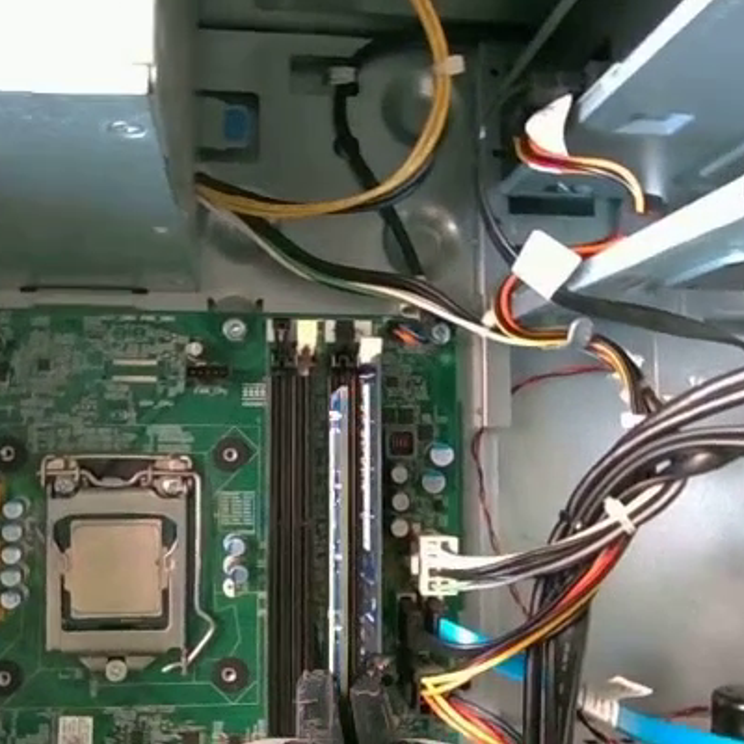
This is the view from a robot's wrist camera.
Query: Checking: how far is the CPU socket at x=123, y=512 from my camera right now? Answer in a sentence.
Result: Along the camera's viewing axis, the CPU socket at x=123, y=512 is 24.8 cm out.
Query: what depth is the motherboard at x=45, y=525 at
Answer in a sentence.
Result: The camera is separated from the motherboard at x=45, y=525 by 24.7 cm.
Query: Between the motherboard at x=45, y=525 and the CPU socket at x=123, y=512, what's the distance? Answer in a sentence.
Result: Measured in 3D, the distance from the motherboard at x=45, y=525 to the CPU socket at x=123, y=512 is 2.7 cm.
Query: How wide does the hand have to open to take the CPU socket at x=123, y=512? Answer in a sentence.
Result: A grasp on the CPU socket at x=123, y=512 requires a jaw opening of about 5.0 cm.
